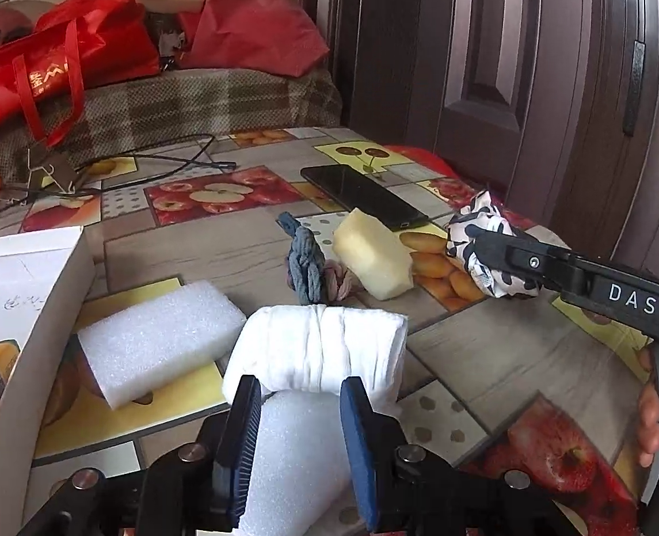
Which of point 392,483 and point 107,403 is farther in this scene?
point 107,403

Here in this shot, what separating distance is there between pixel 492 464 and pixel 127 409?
0.185 meters

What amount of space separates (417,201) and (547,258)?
0.274m

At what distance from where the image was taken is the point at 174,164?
44.8 cm

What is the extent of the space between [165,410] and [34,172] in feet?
1.307

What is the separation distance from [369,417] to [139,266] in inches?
8.86

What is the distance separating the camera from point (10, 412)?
0.094 m

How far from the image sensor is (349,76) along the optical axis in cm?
73.3

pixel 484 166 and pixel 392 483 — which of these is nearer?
pixel 392 483

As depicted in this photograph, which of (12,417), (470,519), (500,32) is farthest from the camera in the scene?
(500,32)

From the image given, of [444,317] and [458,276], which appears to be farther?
[458,276]

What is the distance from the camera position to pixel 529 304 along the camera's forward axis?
264 mm

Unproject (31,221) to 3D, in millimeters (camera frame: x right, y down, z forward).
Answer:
(-336, -64, 298)

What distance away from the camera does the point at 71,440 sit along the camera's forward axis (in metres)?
0.122

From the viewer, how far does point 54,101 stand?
0.434 metres

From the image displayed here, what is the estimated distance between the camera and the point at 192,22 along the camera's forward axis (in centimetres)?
61.1

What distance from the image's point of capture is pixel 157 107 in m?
0.565

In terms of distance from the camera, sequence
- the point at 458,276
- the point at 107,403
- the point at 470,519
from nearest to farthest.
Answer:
the point at 470,519 → the point at 107,403 → the point at 458,276

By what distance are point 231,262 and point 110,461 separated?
172mm

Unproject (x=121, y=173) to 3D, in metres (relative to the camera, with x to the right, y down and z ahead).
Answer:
(-0.284, -0.140, 0.421)

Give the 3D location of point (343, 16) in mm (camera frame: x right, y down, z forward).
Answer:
(48, -596, 687)

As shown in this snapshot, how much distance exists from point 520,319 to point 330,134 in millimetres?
468

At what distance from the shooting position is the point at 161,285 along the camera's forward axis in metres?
0.231
